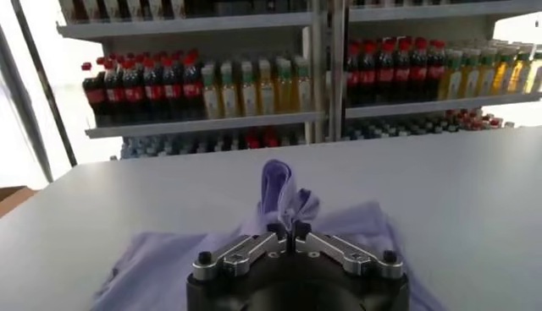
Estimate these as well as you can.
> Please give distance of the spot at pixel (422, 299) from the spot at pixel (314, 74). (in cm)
Approximately 92.8 cm.
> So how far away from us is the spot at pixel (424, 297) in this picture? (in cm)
Close to 25.1 cm.
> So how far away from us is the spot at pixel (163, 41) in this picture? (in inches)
Close to 50.2 in.
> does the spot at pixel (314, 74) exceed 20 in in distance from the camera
yep
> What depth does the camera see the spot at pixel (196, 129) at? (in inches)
Its depth is about 42.5 in.
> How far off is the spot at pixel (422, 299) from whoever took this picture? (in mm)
250 mm or so.
